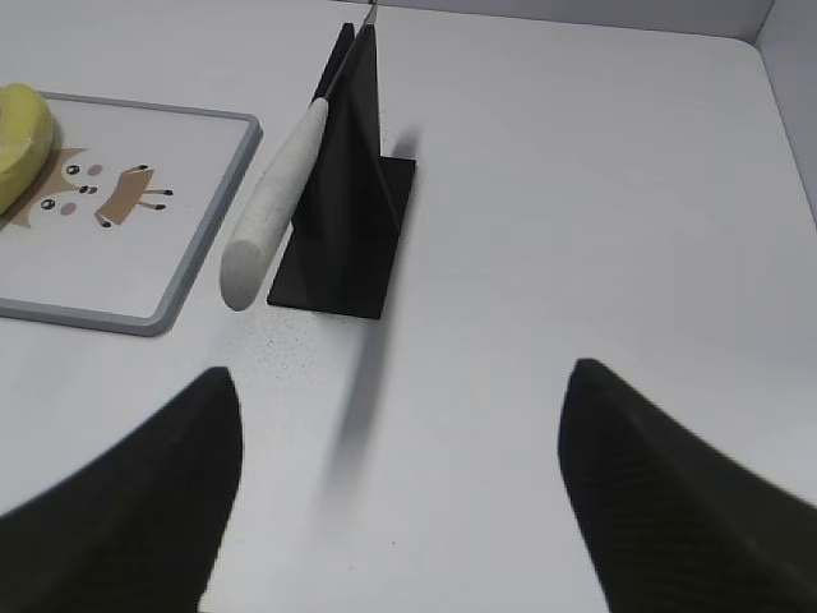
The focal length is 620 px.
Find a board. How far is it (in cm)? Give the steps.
Pixel: (106, 239)
Edge pixels: (19, 200), (215, 228)
Apparent size = sqrt((215 - 19)^2 + (228 - 200)^2) = 198 px
True size ≈ 15.2 cm
Depth = focal length * true size / apparent size = 620 * 15.2 / 198 = 47.6 cm
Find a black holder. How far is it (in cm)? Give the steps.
Pixel: (347, 220)
Edge pixels: (323, 311), (377, 80)
Apparent size = sqrt((377 - 323)^2 + (311 - 80)^2) = 237 px
True size ≈ 17.1 cm
Depth = focal length * true size / apparent size = 620 * 17.1 / 237 = 44.7 cm
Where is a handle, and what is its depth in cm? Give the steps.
Pixel: (259, 230)
Edge pixels: (253, 192), (293, 210)
Apparent size = sqrt((293 - 253)^2 + (210 - 192)^2) = 44 px
True size ≈ 1.9 cm
Depth = focal length * true size / apparent size = 620 * 1.9 / 44 = 26.8 cm
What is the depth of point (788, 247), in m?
0.458
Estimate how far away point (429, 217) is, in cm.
47.5
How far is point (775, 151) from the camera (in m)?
0.520
